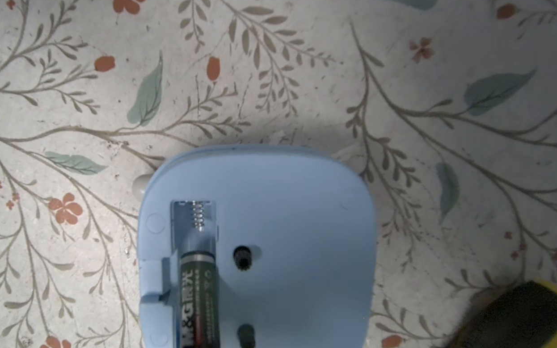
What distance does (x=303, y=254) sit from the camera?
0.371 feet

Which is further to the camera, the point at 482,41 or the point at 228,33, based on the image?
the point at 482,41

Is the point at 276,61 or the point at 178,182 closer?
the point at 178,182

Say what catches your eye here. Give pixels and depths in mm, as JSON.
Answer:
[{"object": "alarm", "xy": [300, 261], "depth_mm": 113}, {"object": "battery", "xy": [197, 308], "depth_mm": 95}]

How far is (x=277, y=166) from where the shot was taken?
0.352 ft

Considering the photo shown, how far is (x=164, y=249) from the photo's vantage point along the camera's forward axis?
0.337 ft

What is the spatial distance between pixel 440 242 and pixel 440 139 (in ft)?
0.156

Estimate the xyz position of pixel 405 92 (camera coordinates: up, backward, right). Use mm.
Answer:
(34, -159, 55)

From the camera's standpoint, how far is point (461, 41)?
162mm

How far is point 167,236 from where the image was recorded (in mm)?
102

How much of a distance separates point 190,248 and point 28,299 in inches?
4.00

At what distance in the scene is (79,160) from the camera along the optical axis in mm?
126

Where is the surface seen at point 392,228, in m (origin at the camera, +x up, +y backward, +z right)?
(-0.026, -0.165, 0.053)

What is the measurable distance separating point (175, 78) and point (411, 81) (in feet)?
0.353

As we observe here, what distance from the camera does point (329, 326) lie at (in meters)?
0.118

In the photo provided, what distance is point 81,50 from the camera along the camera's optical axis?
0.399 ft

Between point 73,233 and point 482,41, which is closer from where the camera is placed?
point 73,233

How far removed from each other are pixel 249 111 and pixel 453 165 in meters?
0.101
